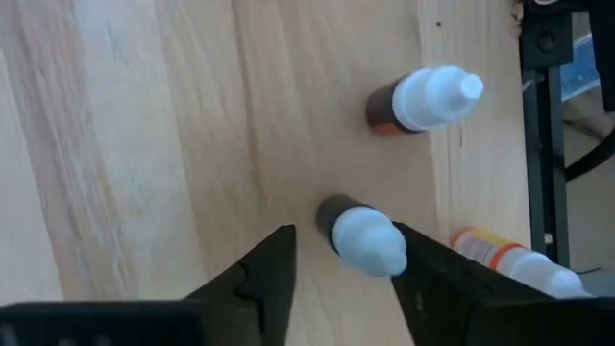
**to reach the bottle at pixel (430, 99) do the jaws go right?
1. No
2. Yes**
2.

